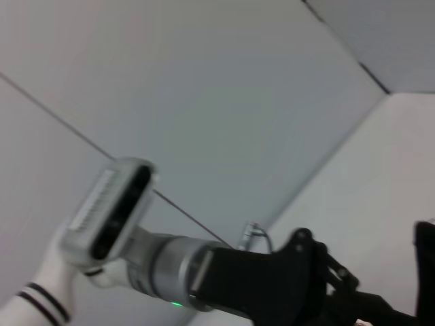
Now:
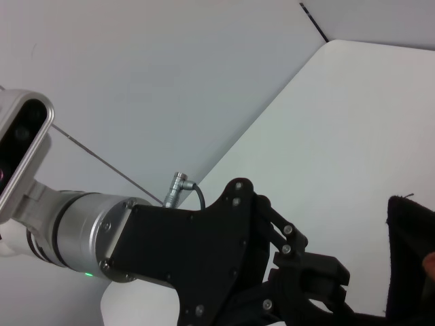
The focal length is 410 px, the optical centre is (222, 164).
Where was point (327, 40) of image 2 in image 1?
[388, 93]
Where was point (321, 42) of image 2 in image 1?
[382, 95]
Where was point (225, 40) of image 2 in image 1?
[289, 98]
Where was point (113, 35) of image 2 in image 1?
[191, 100]
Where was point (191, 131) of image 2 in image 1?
[259, 181]
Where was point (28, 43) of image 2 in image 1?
[122, 110]
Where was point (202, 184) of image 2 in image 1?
[270, 231]
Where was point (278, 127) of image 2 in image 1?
[342, 176]
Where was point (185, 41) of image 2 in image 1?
[252, 102]
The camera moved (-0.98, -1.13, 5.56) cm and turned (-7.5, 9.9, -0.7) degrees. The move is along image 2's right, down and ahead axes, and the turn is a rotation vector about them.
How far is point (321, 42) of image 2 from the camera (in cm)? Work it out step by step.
Same point in image 1: (382, 95)
Lens distortion: small
With the camera's turn undone = (382, 95) rotated by (7.5, -9.9, 0.7) degrees = (309, 45)
Disparity in x = 309 - 321 = -12 px
Pixels from centre = 309 - 222 = 87 px
Depth = (focal length * move right - pixels from centre * move ahead) / disparity = (410 * (-0.98) - 87 * 5.56) / (-12) = (-401.8 - 483.72) / (-12) = -885.52 / (-12) = 73.8 cm
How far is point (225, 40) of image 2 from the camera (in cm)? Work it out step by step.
Same point in image 1: (289, 98)
Lens distortion: small
With the camera's turn undone = (289, 98) rotated by (7.5, -9.9, 0.7) degrees = (220, 43)
Disparity in x = 220 - 225 = -5 px, too small to triangulate
Estimated depth ≈ 67.9 cm
